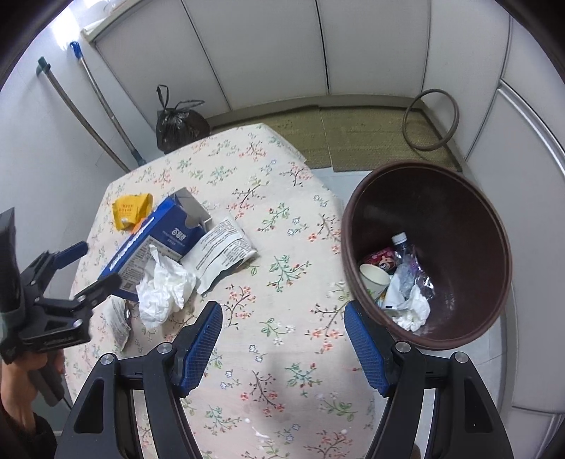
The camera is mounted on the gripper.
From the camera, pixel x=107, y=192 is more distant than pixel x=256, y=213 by 0.117 meters.
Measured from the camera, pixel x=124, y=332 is 0.262 meters away.
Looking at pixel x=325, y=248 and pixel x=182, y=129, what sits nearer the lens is pixel x=325, y=248.
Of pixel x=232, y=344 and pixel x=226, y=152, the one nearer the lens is pixel x=232, y=344.
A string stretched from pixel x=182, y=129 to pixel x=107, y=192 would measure 0.357 meters.
